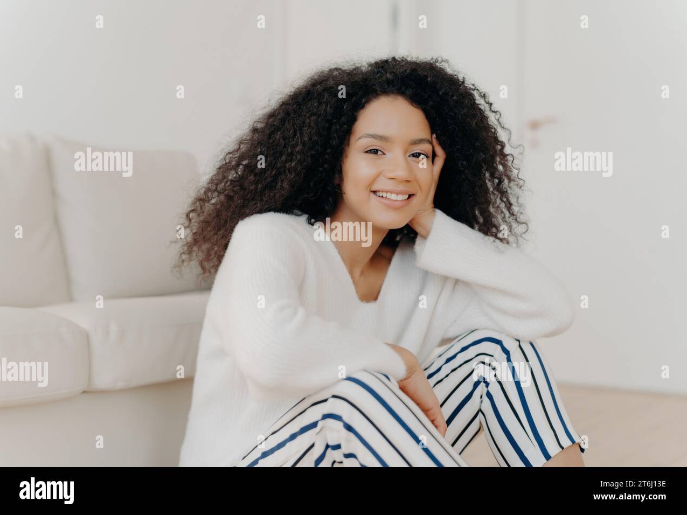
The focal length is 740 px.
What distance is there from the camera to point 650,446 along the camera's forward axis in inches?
87.2

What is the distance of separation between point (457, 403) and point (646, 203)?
1.89 metres

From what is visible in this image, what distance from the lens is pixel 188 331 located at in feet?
5.30

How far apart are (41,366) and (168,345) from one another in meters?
0.30

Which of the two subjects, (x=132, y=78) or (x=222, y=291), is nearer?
(x=222, y=291)

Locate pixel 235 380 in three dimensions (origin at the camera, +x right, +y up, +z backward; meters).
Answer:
(-0.19, -0.21, -1.27)

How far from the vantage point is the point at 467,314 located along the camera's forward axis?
1.51m

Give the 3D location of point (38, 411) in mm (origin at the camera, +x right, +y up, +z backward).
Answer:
(-561, -284, -1354)

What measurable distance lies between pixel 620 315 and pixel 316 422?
218 centimetres

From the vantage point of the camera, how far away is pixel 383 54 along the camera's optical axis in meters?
3.38

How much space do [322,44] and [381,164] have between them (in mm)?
2312

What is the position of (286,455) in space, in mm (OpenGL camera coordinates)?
(-89, -309, -1148)

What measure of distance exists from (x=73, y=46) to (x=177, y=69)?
1.68ft

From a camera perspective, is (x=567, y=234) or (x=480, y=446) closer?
(x=480, y=446)

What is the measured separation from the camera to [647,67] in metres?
2.90

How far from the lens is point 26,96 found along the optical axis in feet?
7.66

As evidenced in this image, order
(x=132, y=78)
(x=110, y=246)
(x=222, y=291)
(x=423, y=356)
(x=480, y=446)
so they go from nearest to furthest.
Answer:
(x=222, y=291), (x=423, y=356), (x=110, y=246), (x=480, y=446), (x=132, y=78)

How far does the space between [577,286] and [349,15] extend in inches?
65.1

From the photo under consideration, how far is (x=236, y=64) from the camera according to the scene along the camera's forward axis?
10.7 ft

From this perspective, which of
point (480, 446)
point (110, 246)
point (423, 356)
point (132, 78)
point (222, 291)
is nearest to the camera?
point (222, 291)

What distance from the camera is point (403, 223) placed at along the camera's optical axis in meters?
1.39

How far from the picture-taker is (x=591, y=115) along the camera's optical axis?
3.02 metres

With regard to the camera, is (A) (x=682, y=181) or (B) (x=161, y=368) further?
(A) (x=682, y=181)
